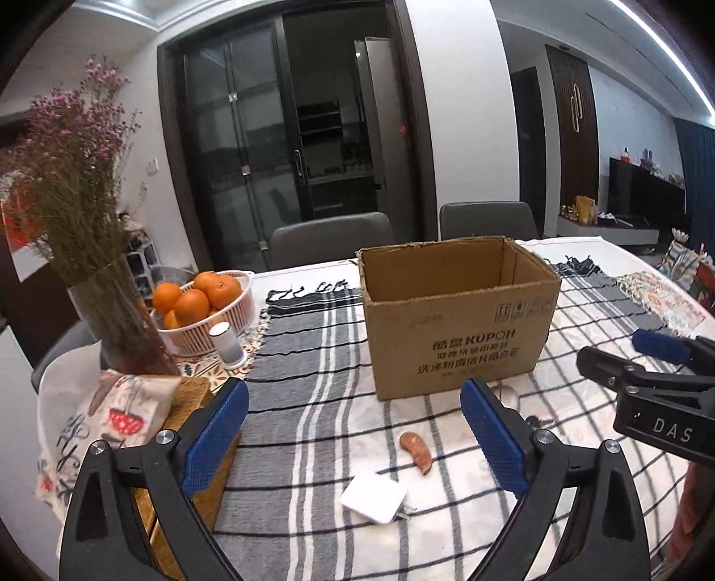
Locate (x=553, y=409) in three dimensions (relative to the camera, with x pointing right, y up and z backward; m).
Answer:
(0.253, -0.134, -0.263)

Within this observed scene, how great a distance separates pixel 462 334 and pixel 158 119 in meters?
1.948

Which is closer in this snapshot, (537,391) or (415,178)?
(537,391)

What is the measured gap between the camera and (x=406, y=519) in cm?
19.9

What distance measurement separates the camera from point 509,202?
796mm

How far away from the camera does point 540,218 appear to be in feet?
8.474

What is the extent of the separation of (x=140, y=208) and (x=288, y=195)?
106.0cm

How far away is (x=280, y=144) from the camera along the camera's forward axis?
4.492ft

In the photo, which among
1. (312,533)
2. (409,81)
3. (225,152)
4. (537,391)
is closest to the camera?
(312,533)

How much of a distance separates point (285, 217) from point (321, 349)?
4.492 ft

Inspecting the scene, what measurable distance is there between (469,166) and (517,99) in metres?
2.280

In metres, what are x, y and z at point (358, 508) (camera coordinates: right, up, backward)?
(0.004, -0.186, -0.200)

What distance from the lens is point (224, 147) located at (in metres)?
1.349

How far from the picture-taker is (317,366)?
41.0 cm

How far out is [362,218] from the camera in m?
0.766

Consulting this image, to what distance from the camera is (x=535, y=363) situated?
315 millimetres

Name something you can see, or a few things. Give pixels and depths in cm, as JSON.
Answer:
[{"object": "white square block", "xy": [374, 495], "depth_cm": 21.0}, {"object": "small white bottle", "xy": [226, 344], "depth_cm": 40.9}, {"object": "open cardboard box", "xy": [460, 313], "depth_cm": 26.3}]

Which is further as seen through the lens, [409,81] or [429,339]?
[409,81]
